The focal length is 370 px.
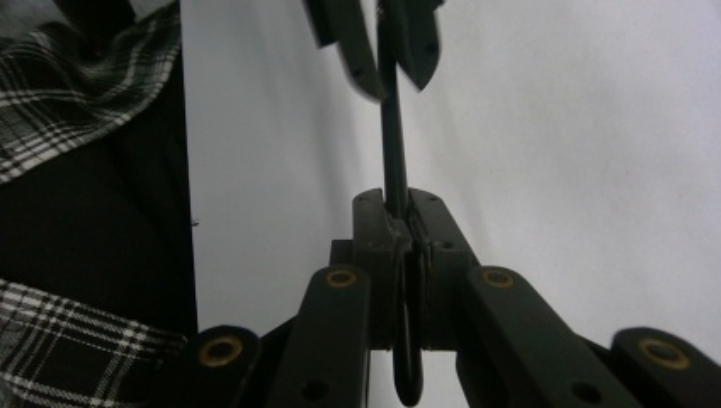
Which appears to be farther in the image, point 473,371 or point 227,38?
point 227,38

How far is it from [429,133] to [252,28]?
109mm

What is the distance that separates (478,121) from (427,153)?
0.030 metres

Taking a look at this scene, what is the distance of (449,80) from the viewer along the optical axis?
0.185 metres

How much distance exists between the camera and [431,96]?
0.183 metres

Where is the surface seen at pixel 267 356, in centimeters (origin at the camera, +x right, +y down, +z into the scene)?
(-1.5, 2.5, 6.1)

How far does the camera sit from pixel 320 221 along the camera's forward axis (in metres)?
0.168

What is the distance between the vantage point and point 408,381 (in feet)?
0.275

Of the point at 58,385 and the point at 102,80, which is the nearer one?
the point at 58,385

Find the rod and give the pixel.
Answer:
[391, 145]

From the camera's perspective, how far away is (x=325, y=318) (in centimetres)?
6.1

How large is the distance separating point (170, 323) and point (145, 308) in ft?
0.050

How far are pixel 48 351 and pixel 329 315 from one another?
174 mm

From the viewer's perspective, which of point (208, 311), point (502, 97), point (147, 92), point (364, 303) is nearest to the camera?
point (364, 303)

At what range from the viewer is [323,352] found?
2.12 inches

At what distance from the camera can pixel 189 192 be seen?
173 mm

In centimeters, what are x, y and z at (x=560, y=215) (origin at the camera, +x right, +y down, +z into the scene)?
(9.1, 0.5, 16.6)

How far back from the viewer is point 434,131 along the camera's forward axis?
0.584 ft
